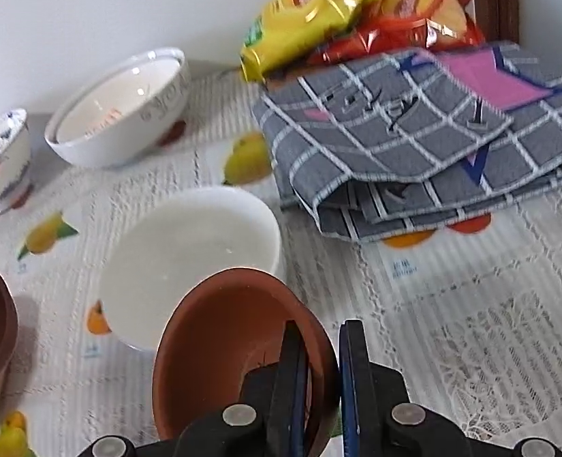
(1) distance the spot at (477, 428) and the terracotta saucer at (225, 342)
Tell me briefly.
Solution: Best guess: 15.1 centimetres.
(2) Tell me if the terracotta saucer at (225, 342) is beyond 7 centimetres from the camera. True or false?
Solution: True.
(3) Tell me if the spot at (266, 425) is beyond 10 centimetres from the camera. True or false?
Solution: False.
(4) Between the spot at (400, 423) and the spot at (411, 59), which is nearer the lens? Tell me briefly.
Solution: I'd say the spot at (400, 423).
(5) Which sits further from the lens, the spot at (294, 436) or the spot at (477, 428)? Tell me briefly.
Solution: the spot at (477, 428)
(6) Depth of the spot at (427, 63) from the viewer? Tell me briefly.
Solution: Looks like 33.6 centimetres.
